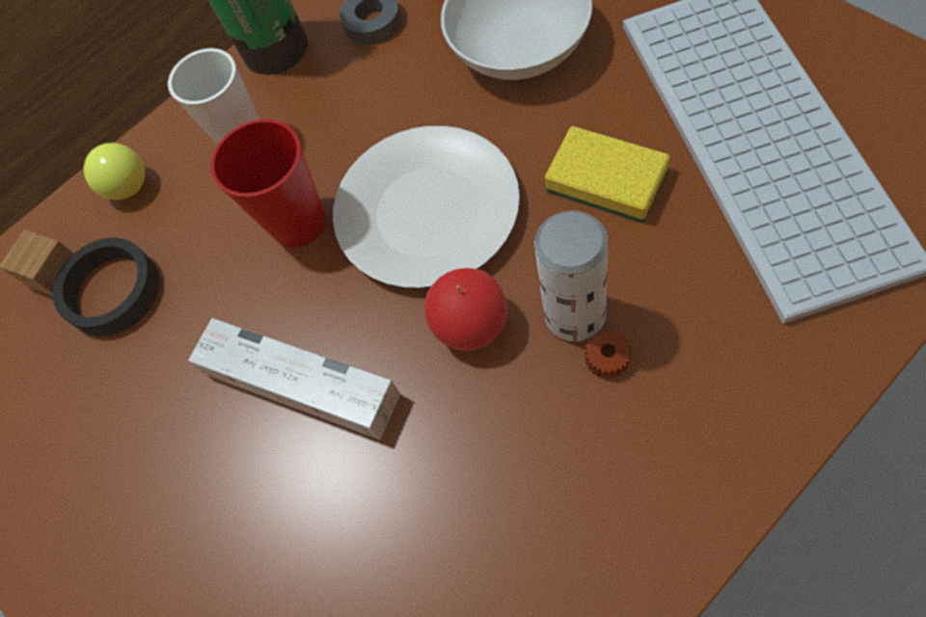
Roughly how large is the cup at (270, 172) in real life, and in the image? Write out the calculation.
Physical size ~ 12.1 cm
Edges: (230, 132), (324, 226)
Apparent size = sqrt((324 - 230)**2 + (226 - 132)**2) = 133 px
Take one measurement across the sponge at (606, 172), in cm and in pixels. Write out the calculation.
Physical size ~ 9.9 cm
Edges: (555, 156), (658, 189)
Apparent size = sqrt((658 - 555)**2 + (189 - 156)**2) = 108 px
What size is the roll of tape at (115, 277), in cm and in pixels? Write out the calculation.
Physical size ~ 9.3 cm
Edges: (70, 323), (142, 251)
Apparent size = sqrt((142 - 70)**2 + (323 - 251)**2) = 102 px
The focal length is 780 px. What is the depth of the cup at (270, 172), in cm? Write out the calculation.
Depth = focal length * physical size / apparent size = 780 * 12.1 / 133 = 71.0 cm
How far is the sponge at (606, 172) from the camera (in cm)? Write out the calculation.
Depth = focal length * physical size / apparent size = 780 * 9.9 / 108 = 71.5 cm
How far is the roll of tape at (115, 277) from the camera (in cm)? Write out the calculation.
Depth = focal length * physical size / apparent size = 780 * 9.3 / 102 = 71.1 cm
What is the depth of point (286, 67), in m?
0.858
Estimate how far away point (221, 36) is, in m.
1.277
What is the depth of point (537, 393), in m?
0.662
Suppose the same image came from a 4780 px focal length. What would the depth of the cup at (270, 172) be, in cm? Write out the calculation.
Depth = focal length * physical size / apparent size = 4780 * 12.1 / 133 = 434.9 cm
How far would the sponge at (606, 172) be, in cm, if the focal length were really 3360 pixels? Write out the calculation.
Depth = focal length * physical size / apparent size = 3360 * 9.9 / 108 = 308.0 cm
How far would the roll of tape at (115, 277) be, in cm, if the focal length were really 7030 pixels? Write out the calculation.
Depth = focal length * physical size / apparent size = 7030 * 9.3 / 102 = 641.0 cm
